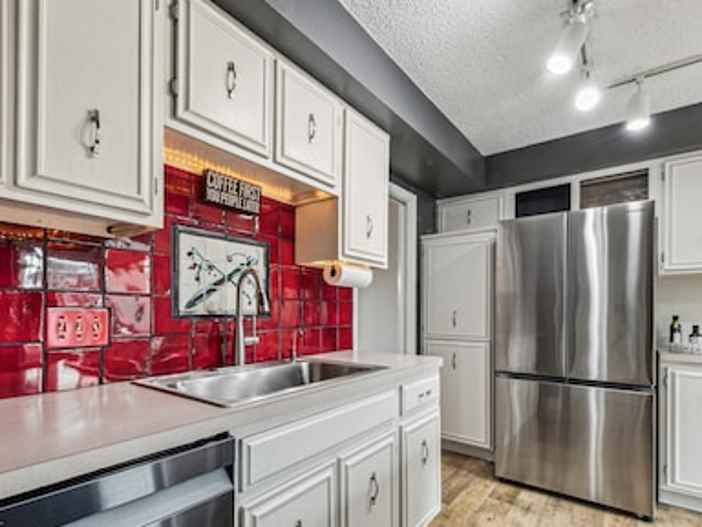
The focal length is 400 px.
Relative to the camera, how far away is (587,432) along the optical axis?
7.82ft

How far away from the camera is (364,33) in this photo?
1959mm

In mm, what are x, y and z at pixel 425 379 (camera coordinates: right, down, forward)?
(362, 595, 1971)

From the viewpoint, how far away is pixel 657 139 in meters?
2.78

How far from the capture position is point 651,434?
2241mm

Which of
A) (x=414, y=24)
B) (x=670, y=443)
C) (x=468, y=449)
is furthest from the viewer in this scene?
(x=468, y=449)

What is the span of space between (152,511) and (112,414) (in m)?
0.27

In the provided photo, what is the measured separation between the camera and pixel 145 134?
3.92 feet

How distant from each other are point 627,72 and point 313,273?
201 cm

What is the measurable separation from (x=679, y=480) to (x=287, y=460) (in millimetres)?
2531

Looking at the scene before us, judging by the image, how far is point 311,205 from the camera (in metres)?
2.10

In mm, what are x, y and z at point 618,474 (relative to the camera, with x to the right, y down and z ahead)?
(1531, 1231, 2262)

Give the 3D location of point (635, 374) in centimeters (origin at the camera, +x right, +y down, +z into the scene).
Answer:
(161, 65, 230)

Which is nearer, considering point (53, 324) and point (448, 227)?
point (53, 324)

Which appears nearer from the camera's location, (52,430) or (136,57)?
(52,430)

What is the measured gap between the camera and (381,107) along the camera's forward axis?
2115mm

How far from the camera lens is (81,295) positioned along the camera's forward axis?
4.23ft

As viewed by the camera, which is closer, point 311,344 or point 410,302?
point 311,344

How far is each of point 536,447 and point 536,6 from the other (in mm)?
2405

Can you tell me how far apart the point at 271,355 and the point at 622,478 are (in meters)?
2.12

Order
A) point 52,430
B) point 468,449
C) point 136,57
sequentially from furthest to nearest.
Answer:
point 468,449 → point 136,57 → point 52,430

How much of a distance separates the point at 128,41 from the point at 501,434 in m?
2.85

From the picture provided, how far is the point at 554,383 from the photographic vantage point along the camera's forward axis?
2.52 metres
